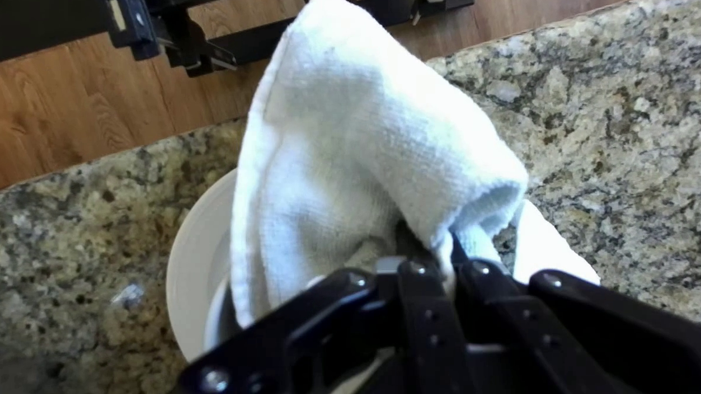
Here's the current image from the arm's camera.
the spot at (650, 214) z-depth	26.2 cm
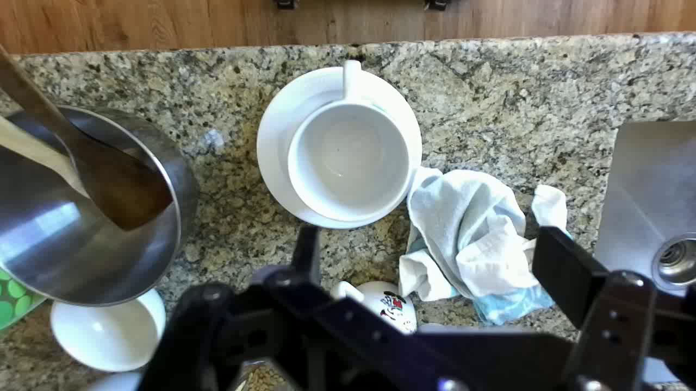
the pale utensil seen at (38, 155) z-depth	36.9 cm
